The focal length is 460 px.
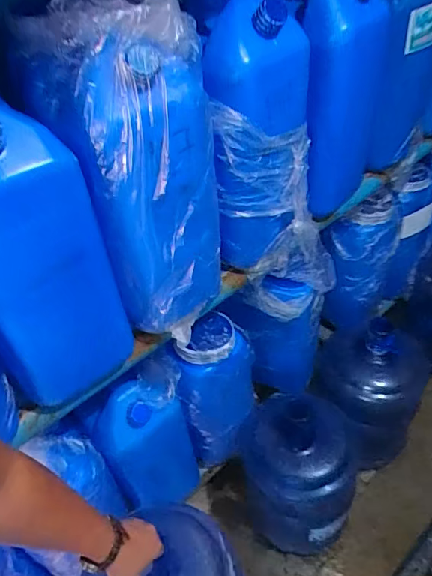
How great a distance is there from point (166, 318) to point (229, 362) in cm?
21.7

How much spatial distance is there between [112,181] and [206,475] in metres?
0.875

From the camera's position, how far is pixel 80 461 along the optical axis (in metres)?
0.793

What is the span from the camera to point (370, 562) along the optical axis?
3.718 ft

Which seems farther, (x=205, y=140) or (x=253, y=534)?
(x=253, y=534)

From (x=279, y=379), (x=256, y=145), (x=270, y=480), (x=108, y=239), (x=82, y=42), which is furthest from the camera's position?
(x=279, y=379)

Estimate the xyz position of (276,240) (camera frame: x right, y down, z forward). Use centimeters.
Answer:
(10.4, -8.2, 78.4)

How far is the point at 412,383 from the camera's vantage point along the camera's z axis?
1.082m

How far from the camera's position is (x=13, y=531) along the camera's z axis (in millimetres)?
449

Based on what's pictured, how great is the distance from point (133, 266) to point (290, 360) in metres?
0.625

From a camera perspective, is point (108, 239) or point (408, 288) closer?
point (108, 239)

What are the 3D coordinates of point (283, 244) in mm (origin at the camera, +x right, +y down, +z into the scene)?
(117, -76, 796)

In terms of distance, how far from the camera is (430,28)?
0.844 metres

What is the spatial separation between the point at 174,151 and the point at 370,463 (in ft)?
3.590

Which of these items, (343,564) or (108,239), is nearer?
(108,239)

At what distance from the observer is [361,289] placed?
1.232 meters

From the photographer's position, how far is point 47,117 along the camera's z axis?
1.934ft

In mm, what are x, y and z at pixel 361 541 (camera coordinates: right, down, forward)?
(366, 636, 1158)

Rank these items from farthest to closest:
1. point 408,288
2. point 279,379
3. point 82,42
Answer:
point 408,288, point 279,379, point 82,42

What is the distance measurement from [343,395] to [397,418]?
5.34 inches

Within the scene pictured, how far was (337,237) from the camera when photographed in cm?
113.8

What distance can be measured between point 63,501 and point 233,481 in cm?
75.5

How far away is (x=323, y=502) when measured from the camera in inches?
36.20
